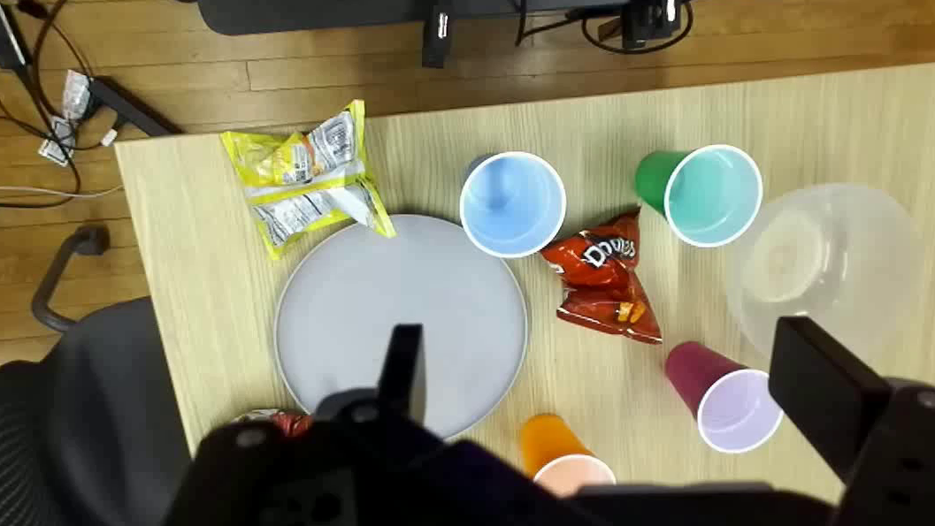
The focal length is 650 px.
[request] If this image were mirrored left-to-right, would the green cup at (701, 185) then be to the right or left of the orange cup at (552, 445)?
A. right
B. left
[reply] B
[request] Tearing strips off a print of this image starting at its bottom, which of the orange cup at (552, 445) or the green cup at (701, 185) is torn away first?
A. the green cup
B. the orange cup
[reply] B
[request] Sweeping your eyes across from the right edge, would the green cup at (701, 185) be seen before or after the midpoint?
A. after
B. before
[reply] B
